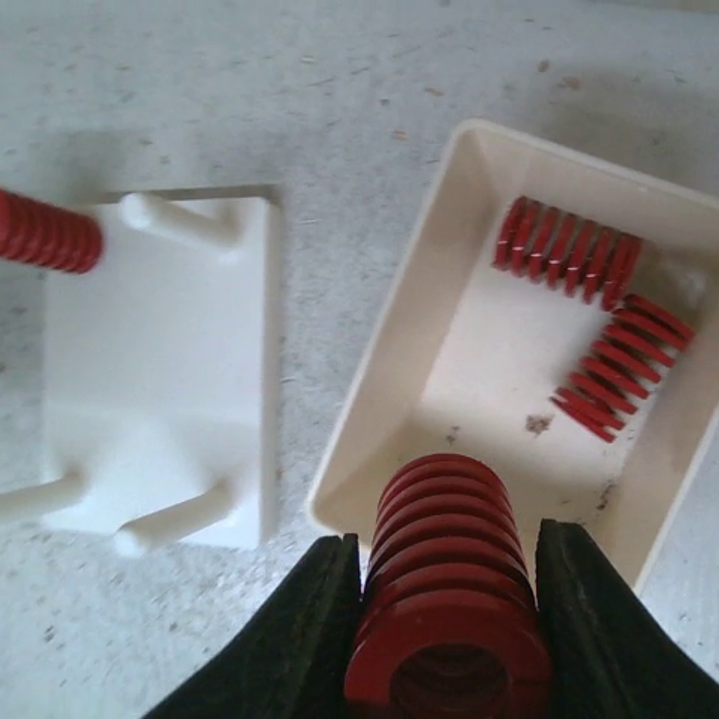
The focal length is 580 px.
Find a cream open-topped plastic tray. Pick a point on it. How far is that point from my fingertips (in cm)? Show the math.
Where the fingertips would meet: pixel (438, 557), depth ≈ 9.6 cm
Cream open-topped plastic tray: pixel (475, 343), depth ≈ 25.2 cm
Ahead = object depth - fingertip depth = 25.2 - 9.6 = 15.6 cm
Right of the fingertips ≈ 1.7 cm
Down from the fingertips ≈ -3.9 cm
Straight-line distance = √(ahead² + right² + down²) = √(15.6² + 1.7² + (-3.9)²) = 16.2 cm
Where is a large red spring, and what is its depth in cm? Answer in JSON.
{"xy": [435, 602], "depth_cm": 7.7}
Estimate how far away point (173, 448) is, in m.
0.263
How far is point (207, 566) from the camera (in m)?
0.276
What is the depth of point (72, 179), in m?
0.296
